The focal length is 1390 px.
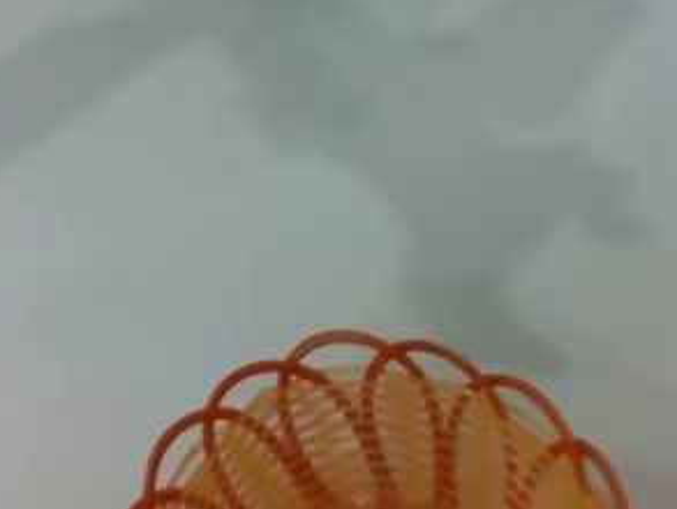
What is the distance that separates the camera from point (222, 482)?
0.38 meters

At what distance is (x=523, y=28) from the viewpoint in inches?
23.36

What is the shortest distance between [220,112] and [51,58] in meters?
0.10

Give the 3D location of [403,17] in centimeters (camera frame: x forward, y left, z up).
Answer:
(61.4, -2.9, 10.5)

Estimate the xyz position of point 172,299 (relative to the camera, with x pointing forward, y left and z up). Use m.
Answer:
(0.507, 0.060, -0.016)

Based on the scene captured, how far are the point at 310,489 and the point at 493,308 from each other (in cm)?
11.8

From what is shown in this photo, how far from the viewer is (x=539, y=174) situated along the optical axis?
0.53m

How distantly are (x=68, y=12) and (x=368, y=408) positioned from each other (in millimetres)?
338

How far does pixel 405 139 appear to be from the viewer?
553 millimetres

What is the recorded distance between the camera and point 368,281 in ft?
1.63

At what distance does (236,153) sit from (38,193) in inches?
3.18

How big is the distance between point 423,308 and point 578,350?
5.7 centimetres

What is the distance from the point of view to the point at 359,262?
0.51 m

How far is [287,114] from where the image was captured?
57.5 centimetres

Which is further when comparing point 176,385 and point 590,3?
point 590,3

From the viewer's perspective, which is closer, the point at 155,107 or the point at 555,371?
the point at 555,371

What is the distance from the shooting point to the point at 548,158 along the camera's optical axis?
53.2 centimetres

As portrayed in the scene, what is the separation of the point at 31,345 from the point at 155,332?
0.04 m

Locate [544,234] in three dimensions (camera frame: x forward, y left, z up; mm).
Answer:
(503, -74, 7)

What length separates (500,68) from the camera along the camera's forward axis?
576 mm
